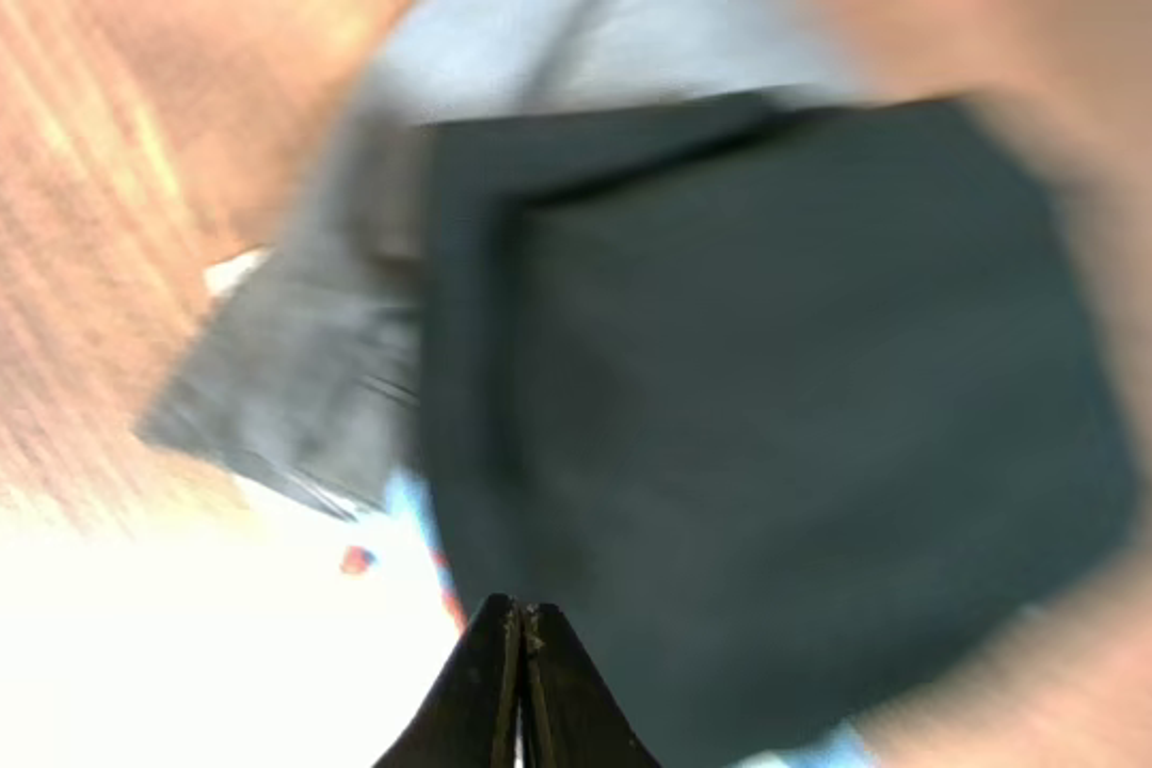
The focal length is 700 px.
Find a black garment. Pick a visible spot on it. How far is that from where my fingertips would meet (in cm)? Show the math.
Where the fingertips would meet: at (518, 631), depth ≈ 9.5 cm
Black garment: at (775, 449), depth ≈ 19.2 cm
Forward = object depth − fingertip depth = 19.2 − 9.5 = 9.7 cm
Right of the fingertips ≈ 7.0 cm
Down from the fingertips ≈ -1.6 cm
Distance = √(forward² + right² + down²) = √(9.7² + 7.0² + (-1.6)²) = 12.1 cm
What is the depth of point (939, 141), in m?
0.201
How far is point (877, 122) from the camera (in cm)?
19.5
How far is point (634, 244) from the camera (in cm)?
18.2
